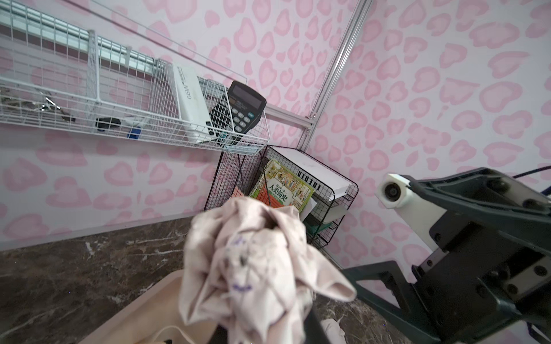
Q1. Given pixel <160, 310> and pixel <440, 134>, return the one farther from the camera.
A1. pixel <440, 134>

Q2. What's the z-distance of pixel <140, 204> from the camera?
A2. 510 mm

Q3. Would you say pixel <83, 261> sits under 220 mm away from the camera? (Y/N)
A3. N

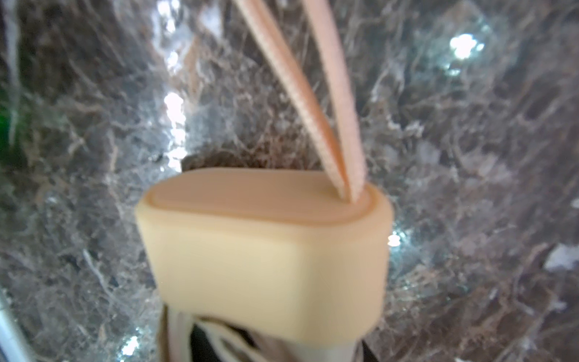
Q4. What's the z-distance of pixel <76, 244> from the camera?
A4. 72 mm

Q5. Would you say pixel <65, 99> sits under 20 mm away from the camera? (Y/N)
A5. N

